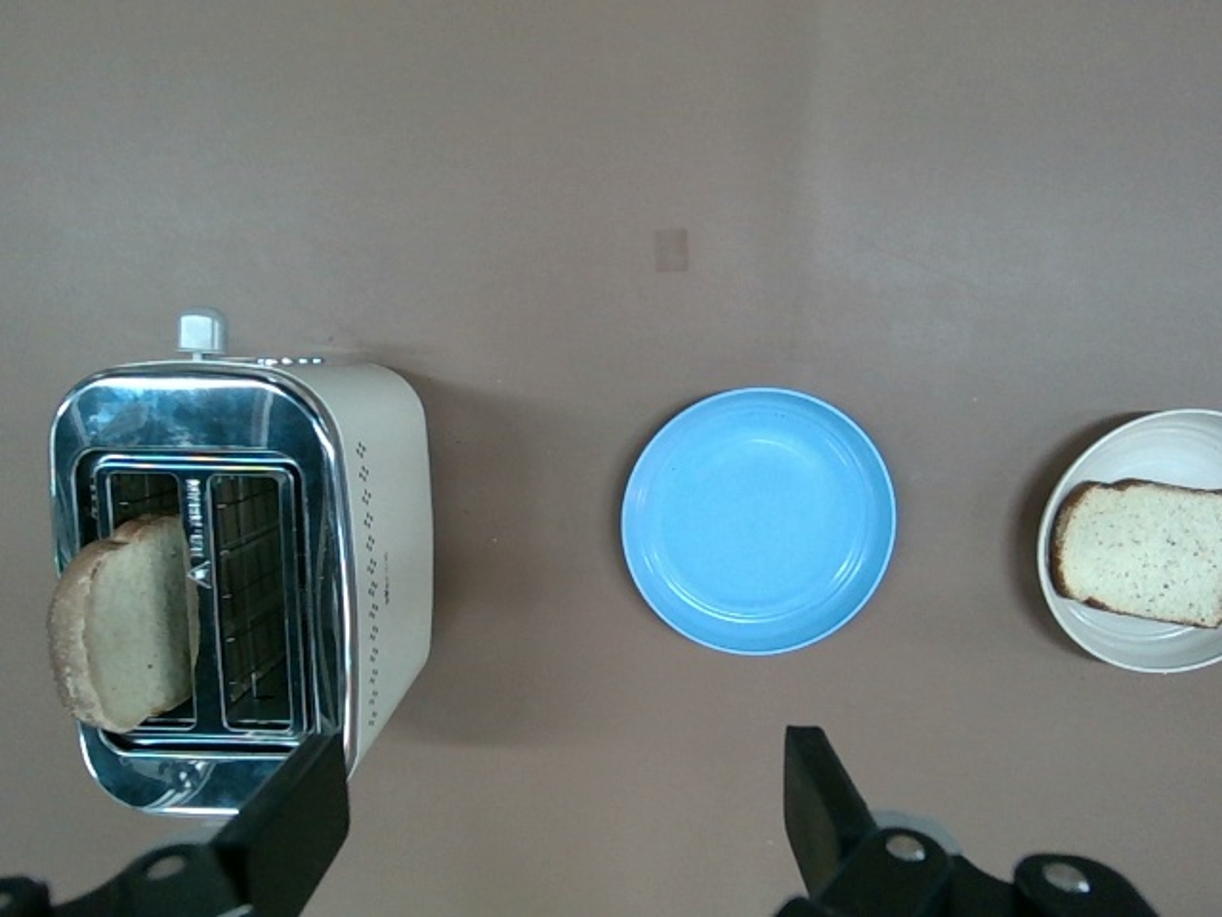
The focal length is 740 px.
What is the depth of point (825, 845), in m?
0.119
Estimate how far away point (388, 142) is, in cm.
51.8
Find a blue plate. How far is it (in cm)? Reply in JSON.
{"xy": [760, 495], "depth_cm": 54.7}
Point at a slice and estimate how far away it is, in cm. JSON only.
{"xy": [125, 606], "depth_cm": 36.5}
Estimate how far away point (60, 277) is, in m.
0.534
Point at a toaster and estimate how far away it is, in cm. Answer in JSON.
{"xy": [287, 459], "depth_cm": 36.9}
